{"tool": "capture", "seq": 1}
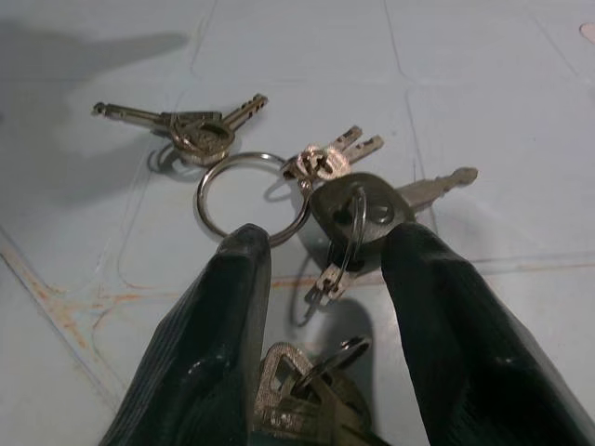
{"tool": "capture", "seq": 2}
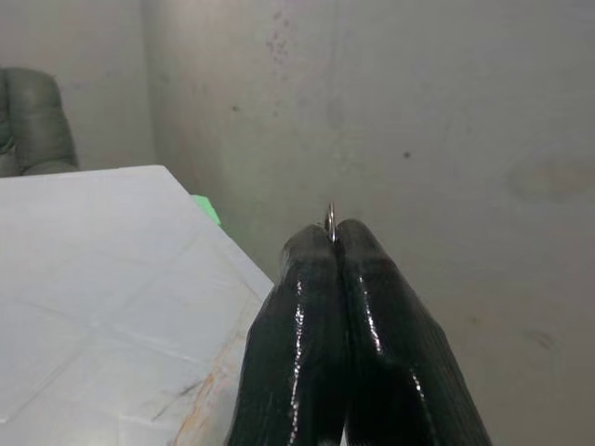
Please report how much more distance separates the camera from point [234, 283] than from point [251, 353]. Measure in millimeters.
about 337 mm
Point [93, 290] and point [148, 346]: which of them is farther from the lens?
point [93, 290]
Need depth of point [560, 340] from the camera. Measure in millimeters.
about 377 mm
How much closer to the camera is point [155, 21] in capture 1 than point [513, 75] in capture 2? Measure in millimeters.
183 mm
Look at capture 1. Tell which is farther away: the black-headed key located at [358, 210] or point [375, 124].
point [375, 124]
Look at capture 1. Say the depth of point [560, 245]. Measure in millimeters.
about 129 mm
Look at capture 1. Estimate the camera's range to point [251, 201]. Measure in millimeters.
about 137 mm
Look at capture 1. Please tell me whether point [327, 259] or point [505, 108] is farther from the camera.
point [505, 108]
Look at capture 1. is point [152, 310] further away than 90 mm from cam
yes
